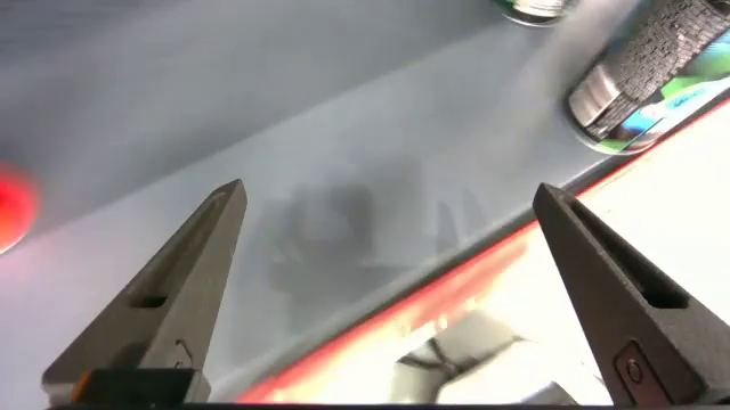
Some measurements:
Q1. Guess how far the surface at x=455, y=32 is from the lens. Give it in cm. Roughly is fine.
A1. 29 cm.

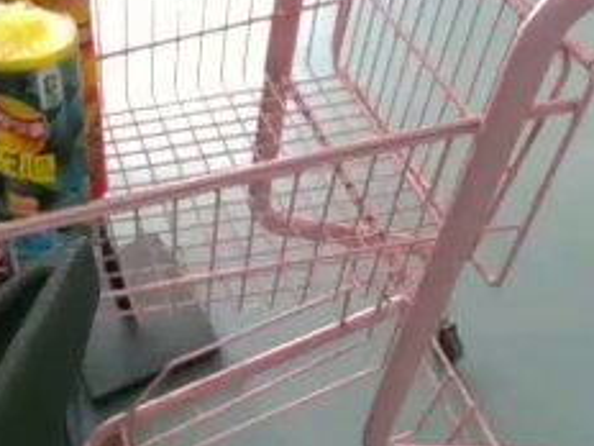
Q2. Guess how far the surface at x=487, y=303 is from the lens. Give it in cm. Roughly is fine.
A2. 144 cm.

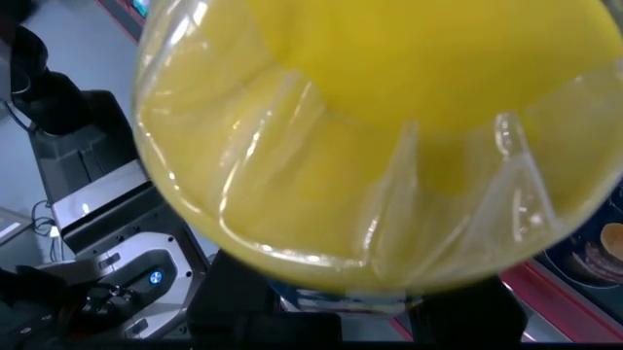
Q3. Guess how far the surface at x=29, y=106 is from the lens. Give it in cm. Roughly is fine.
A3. 48 cm.

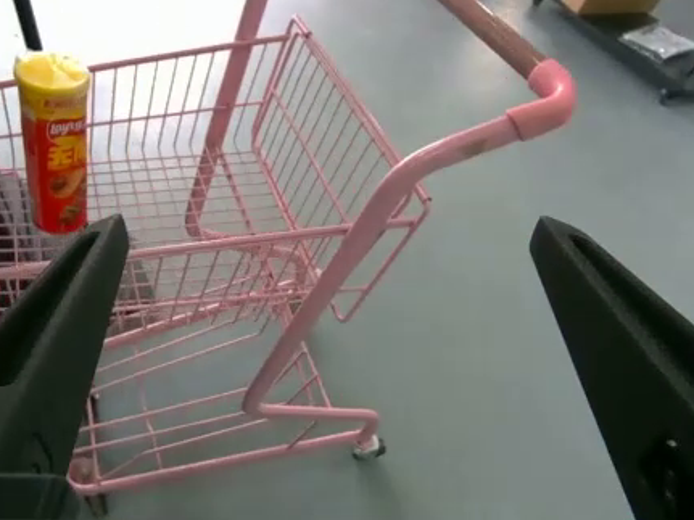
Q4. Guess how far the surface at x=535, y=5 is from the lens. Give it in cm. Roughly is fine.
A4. 290 cm.

